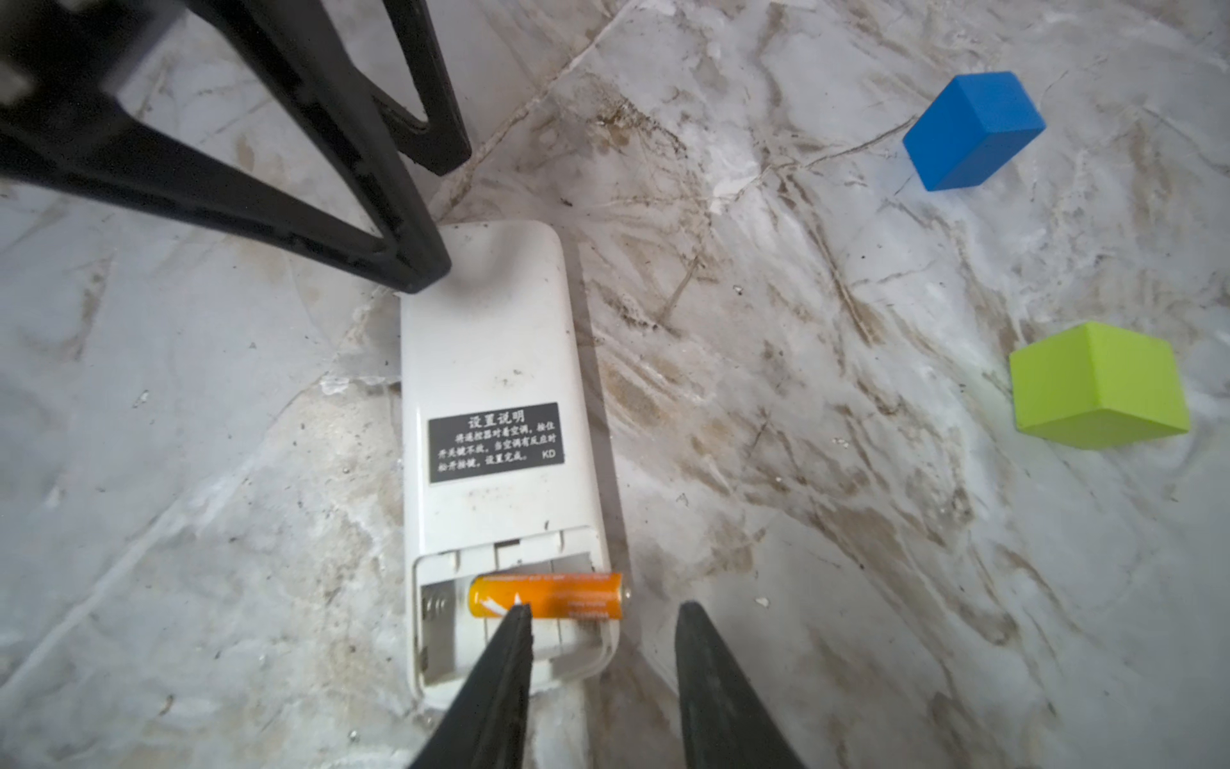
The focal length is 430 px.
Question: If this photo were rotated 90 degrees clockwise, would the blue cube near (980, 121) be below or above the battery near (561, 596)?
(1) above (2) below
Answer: (2)

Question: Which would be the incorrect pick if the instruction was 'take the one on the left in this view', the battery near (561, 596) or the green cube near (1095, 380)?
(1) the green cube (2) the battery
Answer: (1)

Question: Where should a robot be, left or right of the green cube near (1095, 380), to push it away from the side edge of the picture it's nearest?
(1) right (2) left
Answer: (1)

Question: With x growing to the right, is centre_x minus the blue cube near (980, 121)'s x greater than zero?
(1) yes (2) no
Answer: (2)

